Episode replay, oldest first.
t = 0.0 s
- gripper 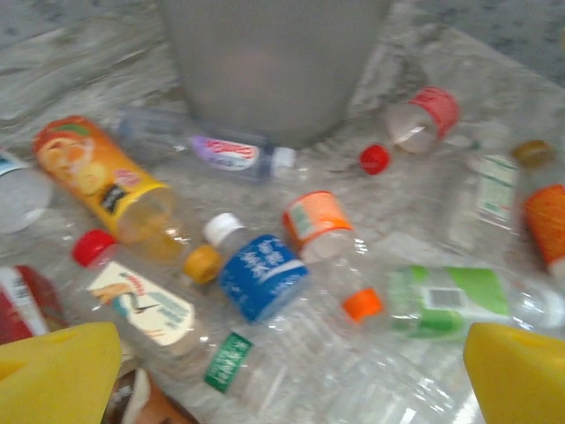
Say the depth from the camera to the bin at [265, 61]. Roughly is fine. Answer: Roughly 0.29 metres.
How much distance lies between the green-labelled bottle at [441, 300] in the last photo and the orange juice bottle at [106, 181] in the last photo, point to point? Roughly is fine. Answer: Roughly 0.29 metres.
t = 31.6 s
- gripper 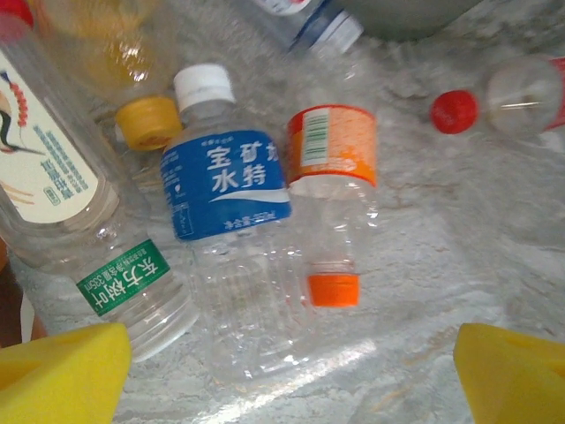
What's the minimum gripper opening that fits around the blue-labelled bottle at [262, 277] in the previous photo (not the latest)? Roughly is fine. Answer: Roughly 0.06 metres.
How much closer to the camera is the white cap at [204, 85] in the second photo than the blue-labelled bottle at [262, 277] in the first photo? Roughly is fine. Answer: 0.08 metres.
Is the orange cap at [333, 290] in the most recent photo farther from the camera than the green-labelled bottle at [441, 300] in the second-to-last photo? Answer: No.
